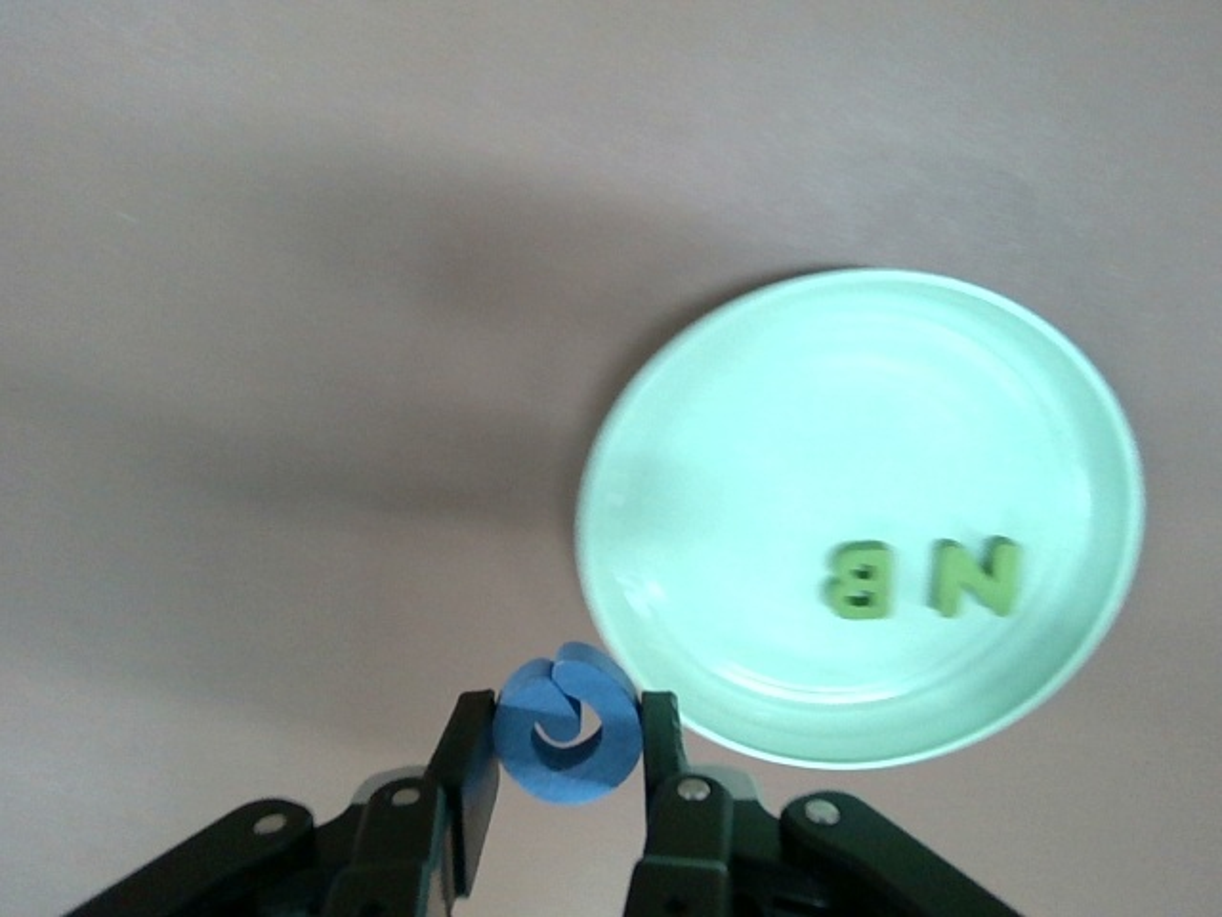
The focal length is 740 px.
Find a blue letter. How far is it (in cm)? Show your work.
Position in the image: (568, 726)
Edge pixels: (535, 662), (601, 795)
Apparent size = √((601 - 535)² + (795 - 662)²) = 148 px
Real size ≈ 3.1 cm
Distance from the camera = focal length × real size / apparent size = 740 × 3.1 / 148 = 15.5 cm
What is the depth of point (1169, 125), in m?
0.239
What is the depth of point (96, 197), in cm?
27.6
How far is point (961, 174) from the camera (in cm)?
24.9
